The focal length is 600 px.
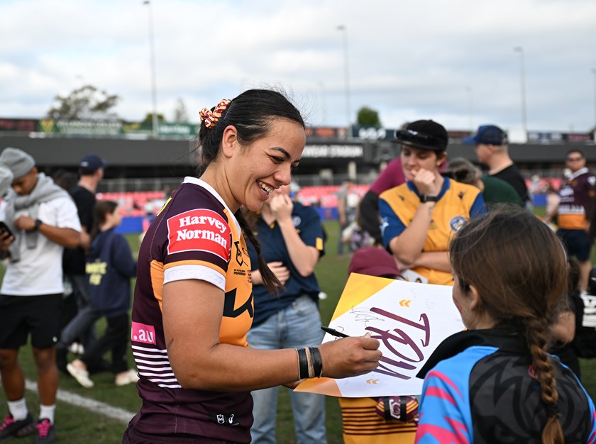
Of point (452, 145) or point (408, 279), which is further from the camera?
point (452, 145)

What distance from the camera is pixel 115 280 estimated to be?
6488 millimetres

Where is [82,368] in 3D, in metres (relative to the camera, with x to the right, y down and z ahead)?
(-2.32, 1.58, 6.46)

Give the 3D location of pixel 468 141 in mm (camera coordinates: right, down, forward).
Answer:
(1648, -778, 5789)

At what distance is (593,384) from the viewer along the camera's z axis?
5.77 m

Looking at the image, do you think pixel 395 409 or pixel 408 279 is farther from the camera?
pixel 408 279

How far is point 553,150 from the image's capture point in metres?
56.8

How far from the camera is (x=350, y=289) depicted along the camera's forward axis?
241 cm

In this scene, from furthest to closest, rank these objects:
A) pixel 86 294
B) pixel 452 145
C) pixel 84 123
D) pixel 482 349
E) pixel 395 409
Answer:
pixel 452 145 > pixel 84 123 > pixel 86 294 > pixel 395 409 > pixel 482 349

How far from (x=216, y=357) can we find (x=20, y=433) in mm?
4101

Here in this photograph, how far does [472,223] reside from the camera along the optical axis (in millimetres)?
1855

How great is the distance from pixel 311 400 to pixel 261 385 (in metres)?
2.09

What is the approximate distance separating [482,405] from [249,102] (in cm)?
114

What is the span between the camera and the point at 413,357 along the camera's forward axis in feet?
7.39

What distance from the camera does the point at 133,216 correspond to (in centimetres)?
2933

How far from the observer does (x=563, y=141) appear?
63.0m

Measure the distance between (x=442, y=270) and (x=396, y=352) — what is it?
4.25 feet

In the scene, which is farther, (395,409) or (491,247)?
(395,409)

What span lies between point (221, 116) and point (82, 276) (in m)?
5.34

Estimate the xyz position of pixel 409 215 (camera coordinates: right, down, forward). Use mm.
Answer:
(666, -40, 3570)

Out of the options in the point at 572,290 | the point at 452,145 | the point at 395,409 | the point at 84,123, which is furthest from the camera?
the point at 452,145

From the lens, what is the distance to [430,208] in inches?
132

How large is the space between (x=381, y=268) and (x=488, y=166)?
2883mm
